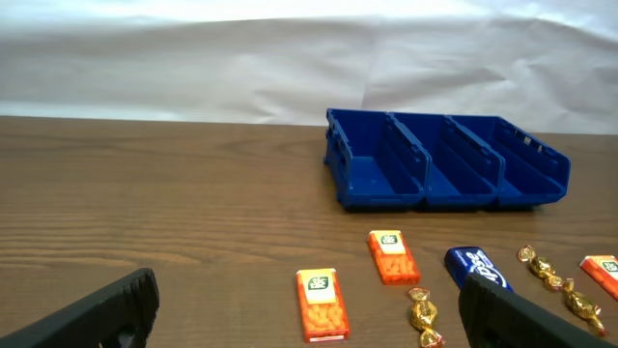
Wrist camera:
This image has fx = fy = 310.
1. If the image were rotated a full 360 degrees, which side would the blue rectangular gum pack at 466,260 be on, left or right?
Right.
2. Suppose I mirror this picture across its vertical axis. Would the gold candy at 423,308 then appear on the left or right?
Left.
